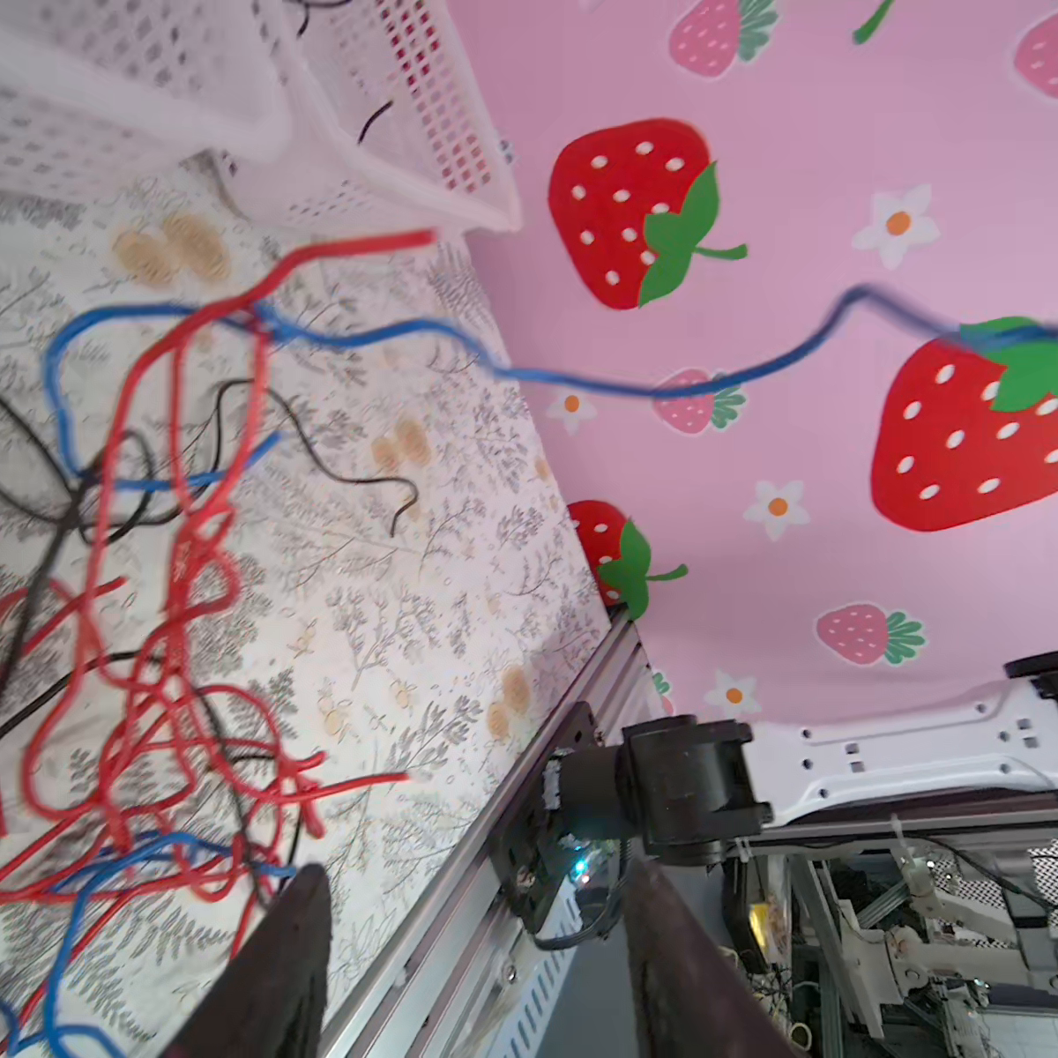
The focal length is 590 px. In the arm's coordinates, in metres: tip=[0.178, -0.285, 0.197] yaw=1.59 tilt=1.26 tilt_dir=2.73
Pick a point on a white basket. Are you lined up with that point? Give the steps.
White basket: pixel (46, 97)
Going straight down, the gripper lands at: (12, 939)
Gap right in the image ≈ -0.100 m, ignoring height (the point only appears right of the landing spot because of the viewpoint)
Gap up in the image ≈ 0.192 m
Image right, in the arm's axes = (cos(yaw), sin(yaw)) = (cos(1.59), sin(1.59)) = (-0.019, 1.000)
Image up, in the arm's axes = (-sin(yaw), cos(yaw)) = (-1.000, -0.019)
Move = gap right · image right + gap up · image up = -0.100 · (-0.019, 1.000) + 0.192 · (-1.000, -0.019) = (-0.190, -0.104) m
Goal = tip + move = (0.178, -0.285) + (-0.190, -0.104) = (-0.012, -0.389) m
Distance to move = √((-0.190)² + (-0.104)²) = 0.217 m
Lined up (within 0.02 m)? 0.217 ≥ 0.02, so no
